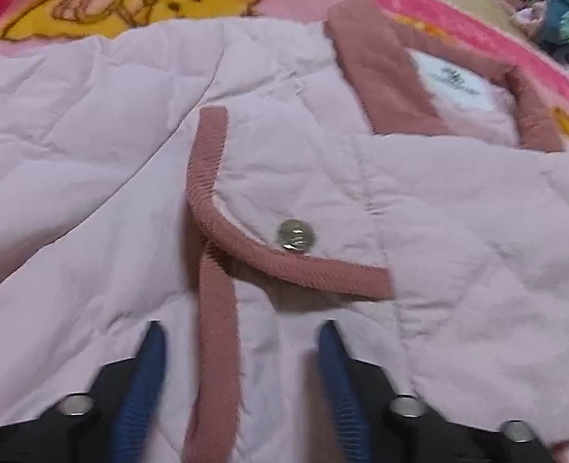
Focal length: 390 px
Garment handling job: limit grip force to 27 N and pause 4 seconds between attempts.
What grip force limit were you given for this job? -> 27 N
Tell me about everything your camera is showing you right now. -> A pale quilted garment with dusty rose trim is spread out in front of me, with one corner of its front opening folded over to show a round metal snap. Behind it is a bright pink and yellow patterned fabric. My two dark gripper fingers are blurry at the bottom of the view.
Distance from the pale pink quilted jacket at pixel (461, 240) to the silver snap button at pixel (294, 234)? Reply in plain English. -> I get 0.075 m.
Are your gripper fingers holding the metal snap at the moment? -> No, the snap is on the fabric beyond my fingers.
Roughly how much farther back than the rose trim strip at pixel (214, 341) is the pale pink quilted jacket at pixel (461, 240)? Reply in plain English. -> Depth difference is 0.042 m.
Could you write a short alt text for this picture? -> A robot gripper above a pale quilted garment with rose-colored edging and a metal snap.
